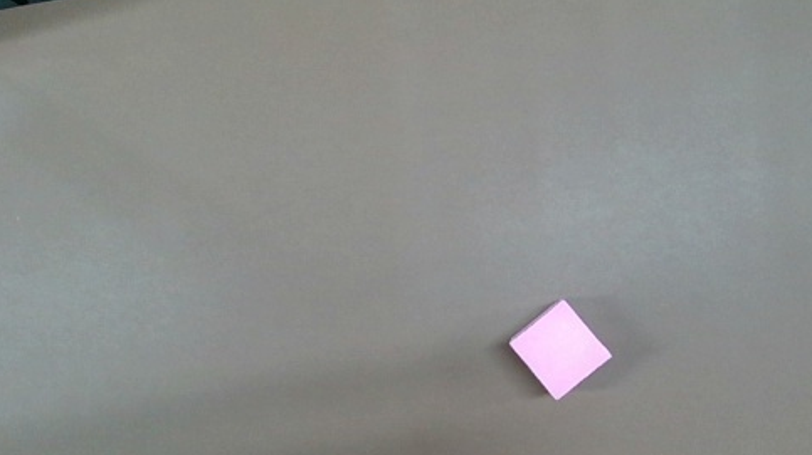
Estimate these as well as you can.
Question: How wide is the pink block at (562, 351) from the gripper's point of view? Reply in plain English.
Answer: 5.7 centimeters wide.

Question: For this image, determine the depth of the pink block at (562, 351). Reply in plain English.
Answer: I'd say 54.2 centimeters.

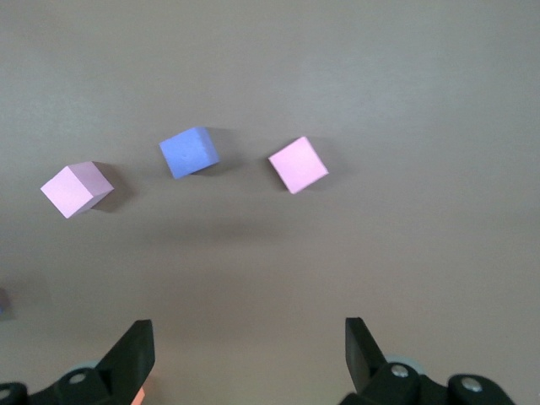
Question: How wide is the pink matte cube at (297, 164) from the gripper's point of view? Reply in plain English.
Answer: 5.8 centimeters wide.

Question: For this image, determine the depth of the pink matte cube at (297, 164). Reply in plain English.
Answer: I'd say 46.3 centimeters.

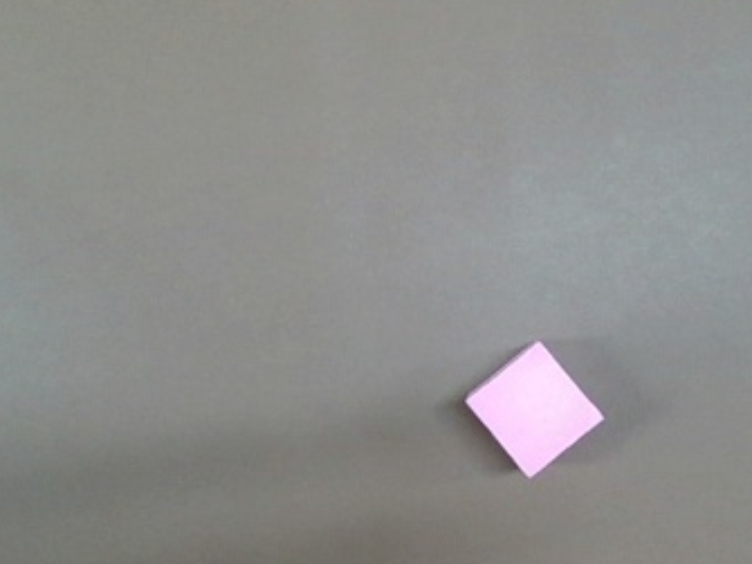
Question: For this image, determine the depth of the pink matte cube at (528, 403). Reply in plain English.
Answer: I'd say 53.5 centimeters.

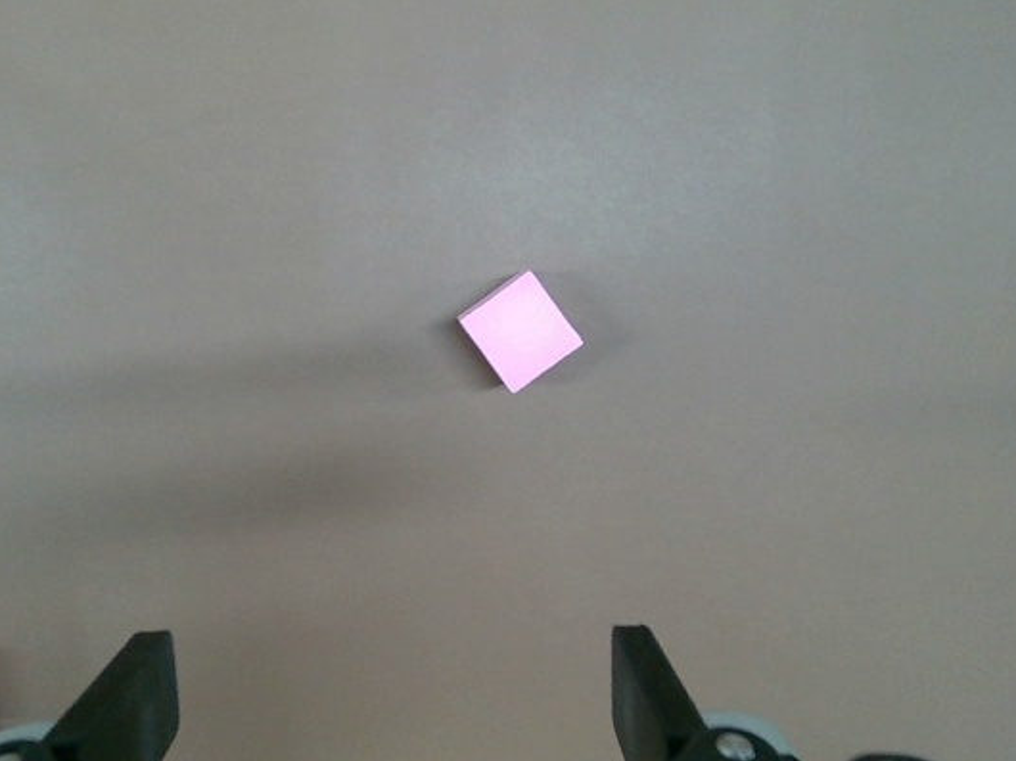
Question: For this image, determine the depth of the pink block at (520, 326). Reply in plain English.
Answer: I'd say 50.2 centimeters.

